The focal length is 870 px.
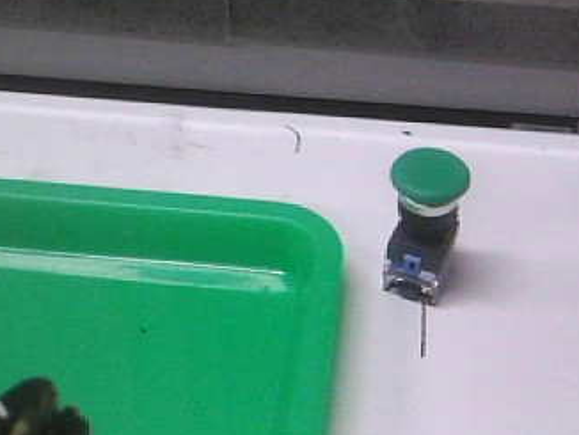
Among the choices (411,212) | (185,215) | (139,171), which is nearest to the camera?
(411,212)

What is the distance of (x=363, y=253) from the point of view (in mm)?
472

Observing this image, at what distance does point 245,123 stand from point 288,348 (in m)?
0.19

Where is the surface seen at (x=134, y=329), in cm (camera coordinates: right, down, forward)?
(-7.5, 5.4, 43.4)

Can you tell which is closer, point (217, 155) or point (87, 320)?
point (87, 320)

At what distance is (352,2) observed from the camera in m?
0.50

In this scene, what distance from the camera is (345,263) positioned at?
1.529 feet

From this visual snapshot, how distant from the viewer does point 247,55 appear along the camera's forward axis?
550mm

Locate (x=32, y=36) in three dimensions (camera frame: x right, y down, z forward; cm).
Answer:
(-16.1, -11.4, 56.2)

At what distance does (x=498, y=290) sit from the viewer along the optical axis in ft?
1.48

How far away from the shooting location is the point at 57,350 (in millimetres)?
426

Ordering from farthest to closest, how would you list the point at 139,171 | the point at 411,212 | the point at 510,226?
the point at 139,171 > the point at 510,226 > the point at 411,212

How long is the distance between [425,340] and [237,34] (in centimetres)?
22.1

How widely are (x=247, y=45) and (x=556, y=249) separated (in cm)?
22.2

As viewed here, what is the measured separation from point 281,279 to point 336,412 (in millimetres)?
85

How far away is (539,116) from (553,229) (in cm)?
10.2

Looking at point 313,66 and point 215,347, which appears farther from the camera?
point 313,66

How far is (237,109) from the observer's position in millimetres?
580

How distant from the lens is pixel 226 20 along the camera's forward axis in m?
0.52

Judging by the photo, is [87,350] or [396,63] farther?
[396,63]

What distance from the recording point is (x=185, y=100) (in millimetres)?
583

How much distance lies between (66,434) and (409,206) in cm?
31.0

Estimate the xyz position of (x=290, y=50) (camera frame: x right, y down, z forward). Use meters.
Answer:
(0.001, -0.104, 0.543)
